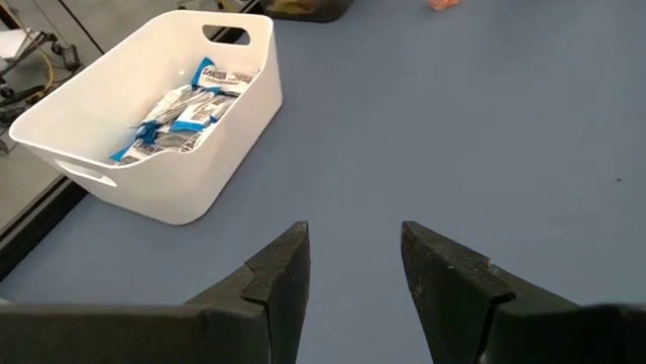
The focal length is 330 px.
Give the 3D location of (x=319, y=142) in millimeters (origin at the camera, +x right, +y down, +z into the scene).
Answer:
(-6, -40, 306)

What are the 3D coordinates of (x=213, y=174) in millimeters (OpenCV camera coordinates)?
(-89, -9, 260)

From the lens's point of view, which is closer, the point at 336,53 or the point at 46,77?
the point at 336,53

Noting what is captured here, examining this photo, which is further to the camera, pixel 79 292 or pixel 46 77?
pixel 46 77

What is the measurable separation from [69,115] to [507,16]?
0.482 m

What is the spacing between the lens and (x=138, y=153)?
292 mm

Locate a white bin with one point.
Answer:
[218, 120]

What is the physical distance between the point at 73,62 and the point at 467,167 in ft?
9.018

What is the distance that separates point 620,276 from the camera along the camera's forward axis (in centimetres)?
20.1

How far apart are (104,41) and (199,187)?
9.319 feet

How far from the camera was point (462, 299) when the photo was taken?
0.067 metres

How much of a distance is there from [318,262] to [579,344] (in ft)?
0.650

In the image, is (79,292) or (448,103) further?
(448,103)

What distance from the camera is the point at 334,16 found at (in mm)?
438

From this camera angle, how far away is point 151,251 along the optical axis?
253 millimetres

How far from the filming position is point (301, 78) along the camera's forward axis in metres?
0.373

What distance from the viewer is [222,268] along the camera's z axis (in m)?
0.238

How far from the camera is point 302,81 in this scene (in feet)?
1.209
